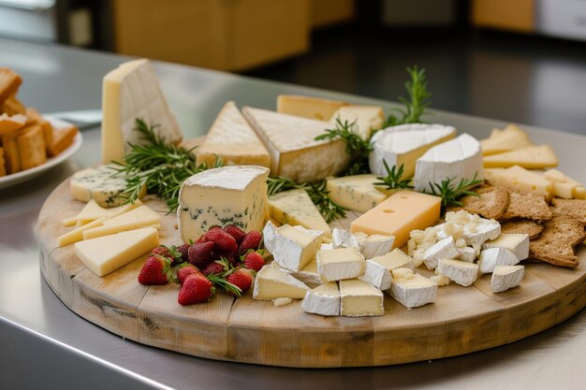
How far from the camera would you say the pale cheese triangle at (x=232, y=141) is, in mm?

1266 mm

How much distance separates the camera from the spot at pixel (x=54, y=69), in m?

1.687 m

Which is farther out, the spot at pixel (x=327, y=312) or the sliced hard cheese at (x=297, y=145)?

The sliced hard cheese at (x=297, y=145)

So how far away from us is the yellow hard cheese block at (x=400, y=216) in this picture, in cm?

112.8 cm

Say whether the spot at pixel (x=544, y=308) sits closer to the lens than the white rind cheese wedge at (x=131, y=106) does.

Yes

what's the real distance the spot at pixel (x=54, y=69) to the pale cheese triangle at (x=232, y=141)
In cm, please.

50.3 cm

